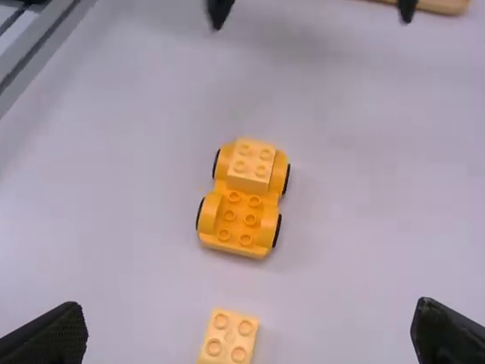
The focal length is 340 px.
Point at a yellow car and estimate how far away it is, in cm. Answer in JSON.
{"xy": [238, 217], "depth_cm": 25.4}
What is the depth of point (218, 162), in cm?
27.0
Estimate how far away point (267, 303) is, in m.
0.244
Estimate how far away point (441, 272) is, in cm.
26.4
